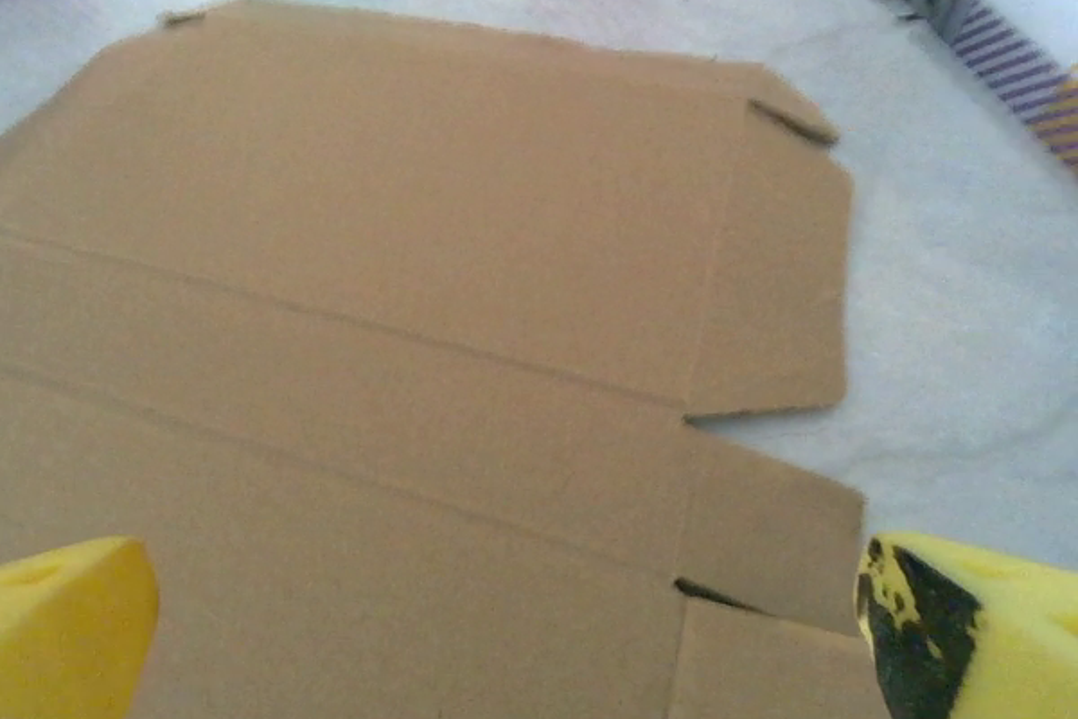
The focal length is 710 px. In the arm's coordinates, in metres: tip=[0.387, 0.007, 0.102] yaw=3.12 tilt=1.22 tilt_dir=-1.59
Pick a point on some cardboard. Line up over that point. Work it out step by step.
Cardboard: at (572, 213)
Going straight down, the gripper lands: below the image
Offset right in the image: about 0.028 m
Offset up in the image: about 0.179 m
Image right, in the arm's axes = (cos(yaw), sin(yaw)) = (cos(3.12), sin(3.12)) = (-1.000, 0.022)
Image up, in the arm's axes = (-sin(yaw), cos(yaw)) = (-0.022, -1.000)
Move = offset right * image right + offset up * image up = 0.028 * (-1.000, 0.022) + 0.179 * (-0.022, -1.000) = (-0.032, -0.178) m
Goal = tip + move = (0.387, 0.007) + (-0.032, -0.178) = (0.355, -0.171) m
Length of the move = sqrt((-0.032)^2 + (-0.178)^2) = 0.181 m
Lined up already (within 0.02 m)? 0.181 >= 0.02, so no
